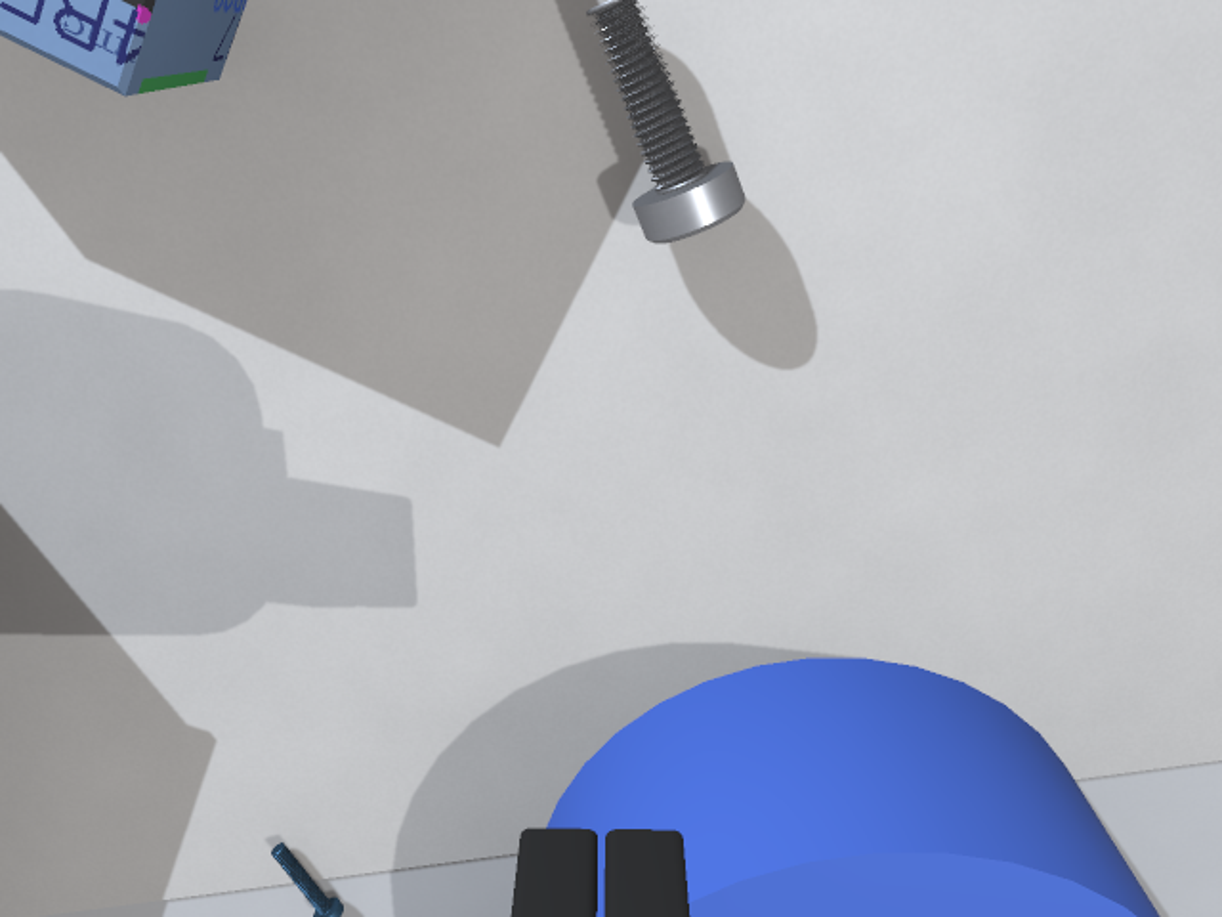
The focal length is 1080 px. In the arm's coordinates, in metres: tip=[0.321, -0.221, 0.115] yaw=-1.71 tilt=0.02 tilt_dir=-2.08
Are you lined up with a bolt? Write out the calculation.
Bolt: at (663, 136)
Where the gripper would land: (598, 585)
Gap right in the image ≈ 0.008 m
Gap up in the image ≈ 0.075 m
Image right, in the arm's axes = (cos(yaw), sin(yaw)) = (cos(-1.71), sin(-1.71)) = (-0.139, -0.990)
Image up, in the arm's axes = (-sin(yaw), cos(yaw)) = (0.990, -0.139)
Move = gap right × image right + gap up × image up = 0.008 × (-0.139, -0.990) + 0.075 × (0.990, -0.139) = (0.073, -0.018) m
New position = tip + move = (0.321, -0.221) + (0.073, -0.018) = (0.394, -0.239) m
Distance to move = √(0.073² + (-0.018)²) = 0.075 m
Lined up (within 0.02 m)? 0.075 ≥ 0.02, so no
